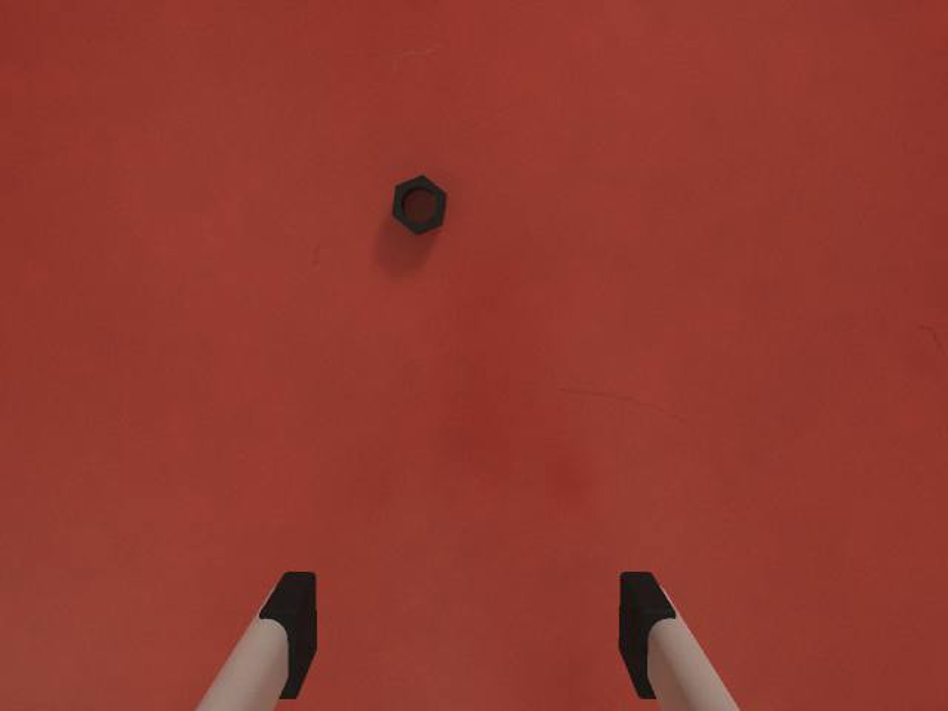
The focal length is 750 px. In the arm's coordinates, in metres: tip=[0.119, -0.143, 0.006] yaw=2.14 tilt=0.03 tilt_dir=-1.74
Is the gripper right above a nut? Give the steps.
Nut: pixel (408, 190)
Where the gripper would land: (472, 534)
Offset right in the image: about -0.017 m
Offset up in the image: about 0.090 m
Image right, in the arm's axes = (cos(yaw), sin(yaw)) = (cos(2.14), sin(2.14)) = (-0.539, 0.842)
Image up, in the arm's axes = (-sin(yaw), cos(yaw)) = (-0.842, -0.539)
Move = offset right * image right + offset up * image up = -0.017 * (-0.539, 0.842) + 0.090 * (-0.842, -0.539) = (-0.067, -0.063) m
Target = tip + move = (0.119, -0.143) + (-0.067, -0.063) = (0.052, -0.206) m
Distance to move = sqrt((-0.067)^2 + (-0.063)^2) = 0.092 m
Lined up (within 0.02 m)? 0.092 >= 0.02, so no
